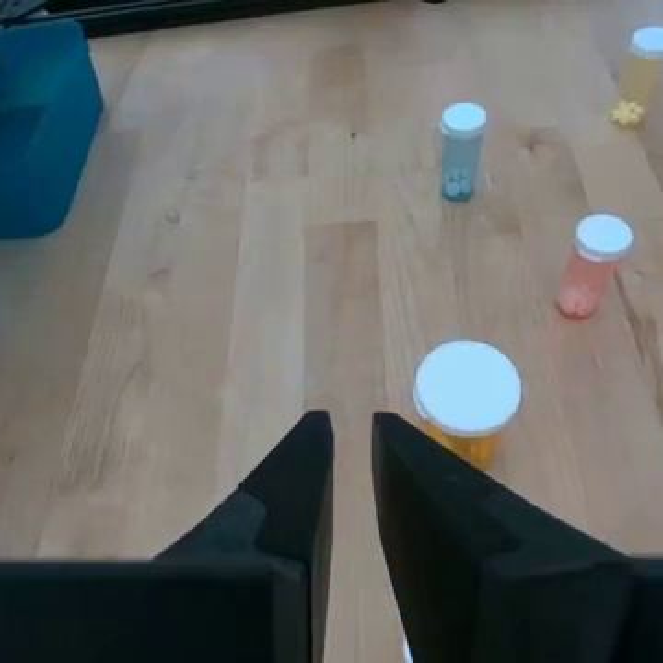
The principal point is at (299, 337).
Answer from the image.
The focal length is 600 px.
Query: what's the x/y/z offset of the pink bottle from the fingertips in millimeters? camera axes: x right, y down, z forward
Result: (143, -73, 190)
